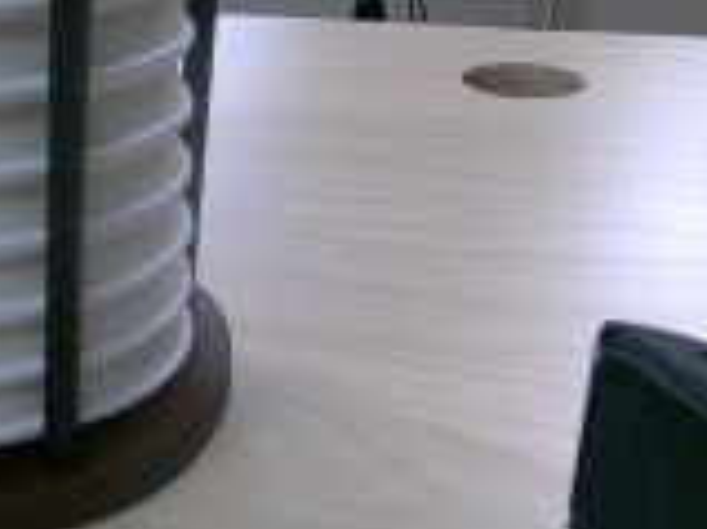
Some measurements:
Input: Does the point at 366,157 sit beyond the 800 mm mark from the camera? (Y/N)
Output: N
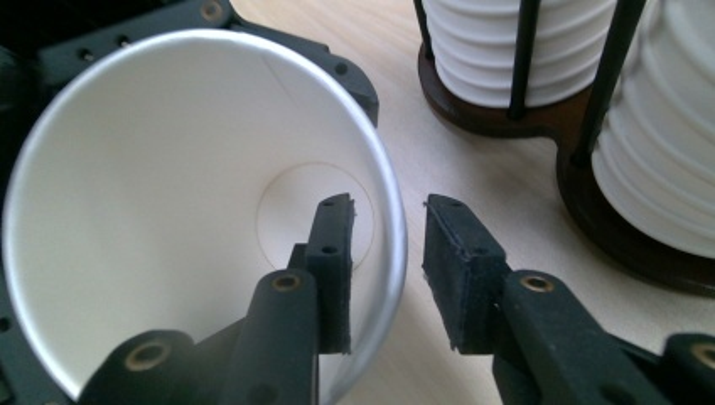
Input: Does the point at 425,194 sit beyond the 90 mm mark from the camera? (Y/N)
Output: Y
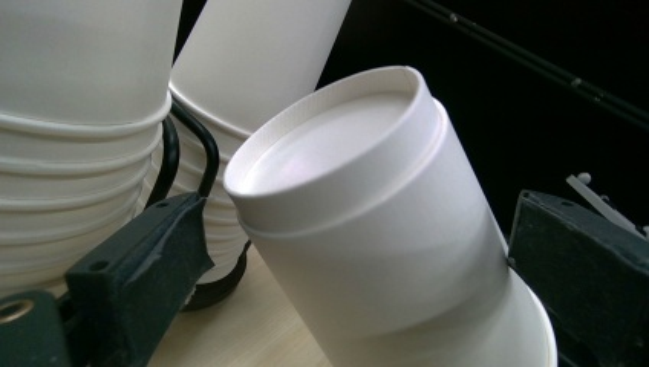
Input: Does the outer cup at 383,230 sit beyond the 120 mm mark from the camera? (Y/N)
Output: N
